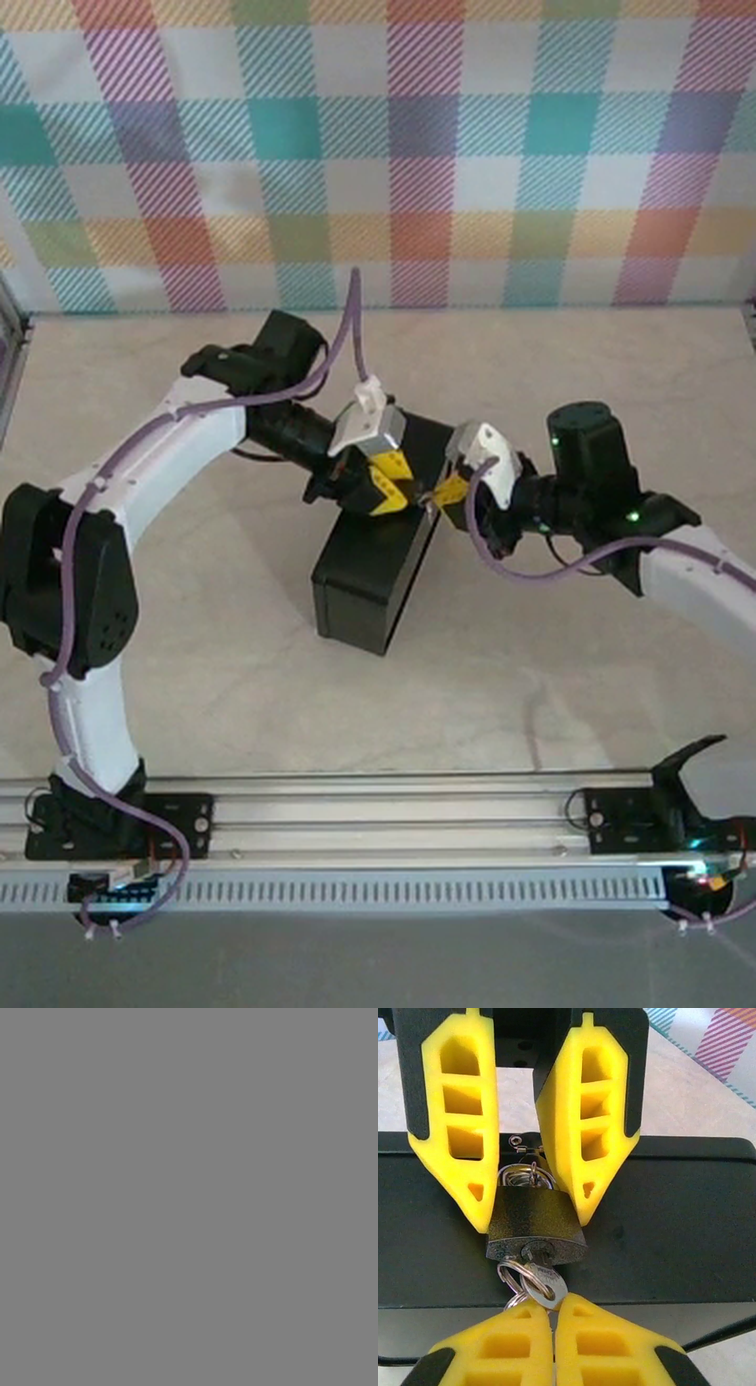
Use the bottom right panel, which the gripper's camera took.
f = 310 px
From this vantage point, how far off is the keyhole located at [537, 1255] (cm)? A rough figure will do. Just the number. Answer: 10
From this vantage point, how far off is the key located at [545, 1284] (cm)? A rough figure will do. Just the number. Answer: 9
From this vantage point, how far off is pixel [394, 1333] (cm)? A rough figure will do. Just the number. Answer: 14
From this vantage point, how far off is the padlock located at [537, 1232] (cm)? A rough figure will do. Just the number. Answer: 9
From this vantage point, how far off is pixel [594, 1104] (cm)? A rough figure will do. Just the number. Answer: 11
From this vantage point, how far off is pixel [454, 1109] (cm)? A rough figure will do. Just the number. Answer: 9
